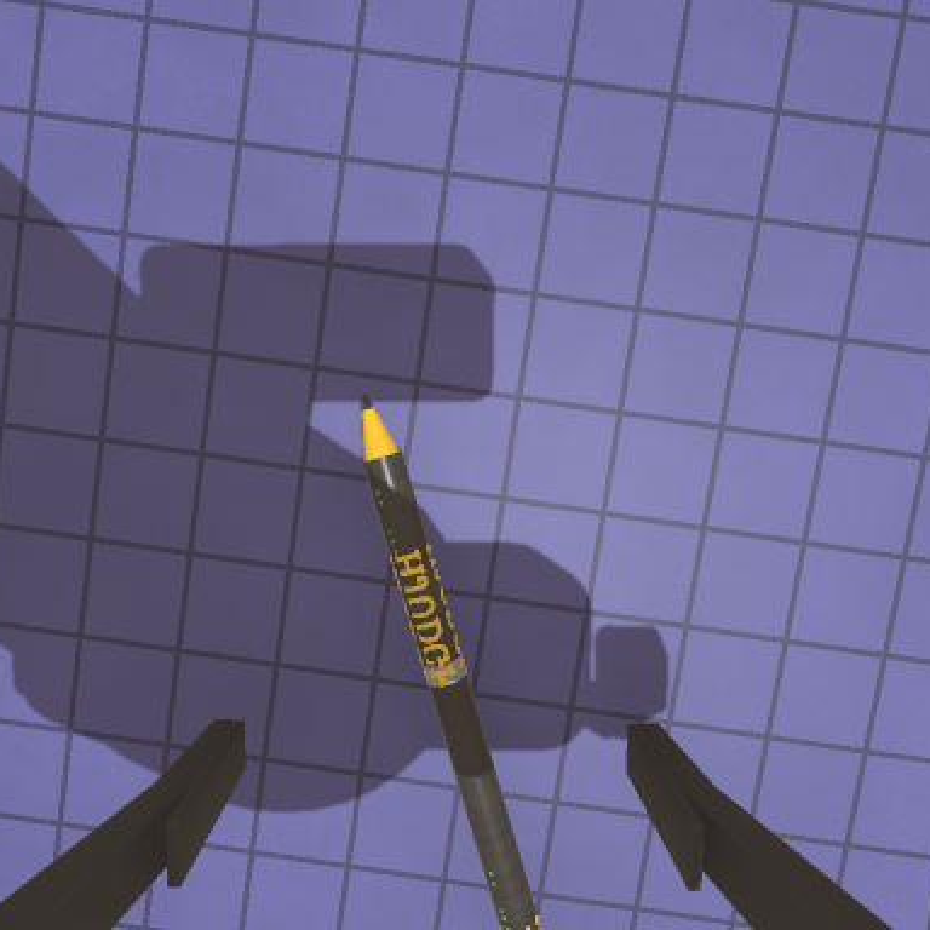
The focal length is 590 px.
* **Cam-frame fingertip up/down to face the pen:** up
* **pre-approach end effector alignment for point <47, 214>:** left: 3.0 inches, then up: 4.0 inches
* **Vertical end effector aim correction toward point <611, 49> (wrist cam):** up
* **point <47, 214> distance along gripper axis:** 0.5 inches
